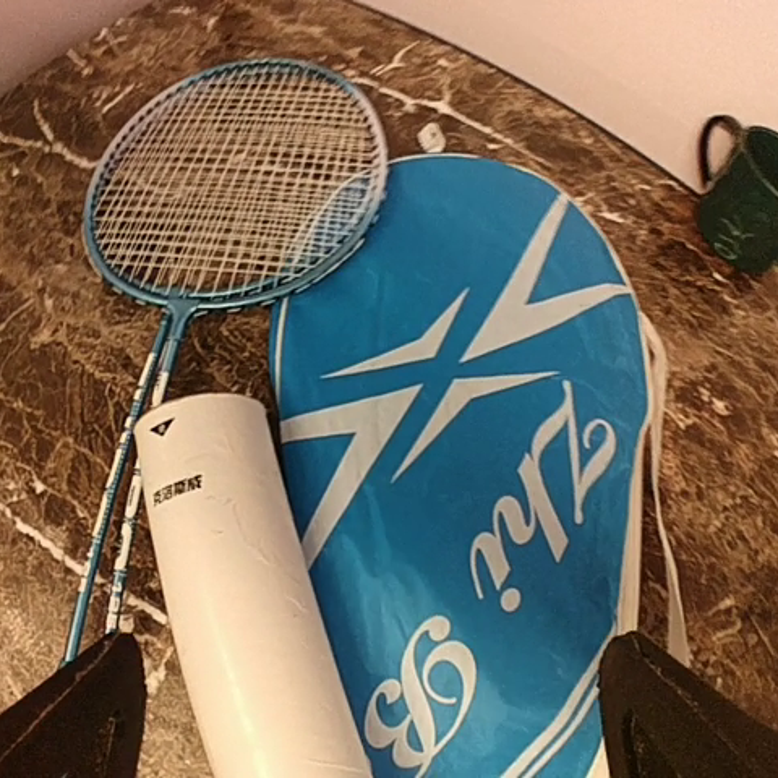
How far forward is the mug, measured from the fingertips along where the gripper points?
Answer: 26.7 cm
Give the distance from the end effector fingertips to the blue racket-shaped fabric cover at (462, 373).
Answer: 22.2 cm
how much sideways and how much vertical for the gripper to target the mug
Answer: right: 27.1 cm, then up: 7.7 cm
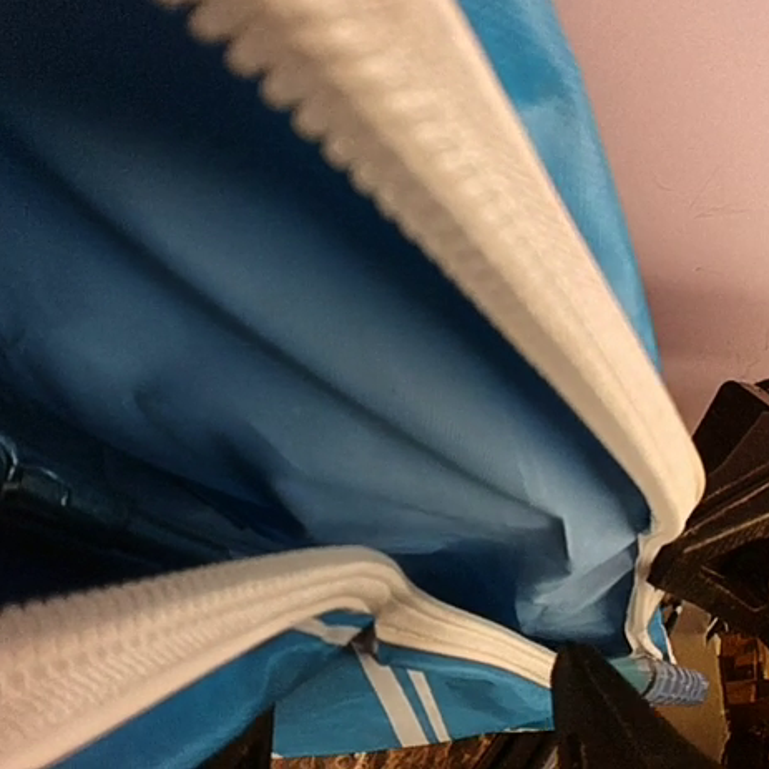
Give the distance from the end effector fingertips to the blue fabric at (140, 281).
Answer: 7.9 cm
